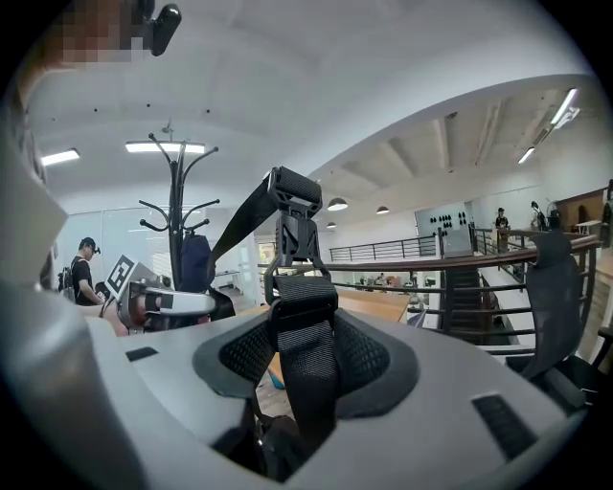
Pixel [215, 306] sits 0.2 meters from the camera.
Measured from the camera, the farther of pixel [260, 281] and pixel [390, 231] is pixel [390, 231].
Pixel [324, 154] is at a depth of 1.5 meters.
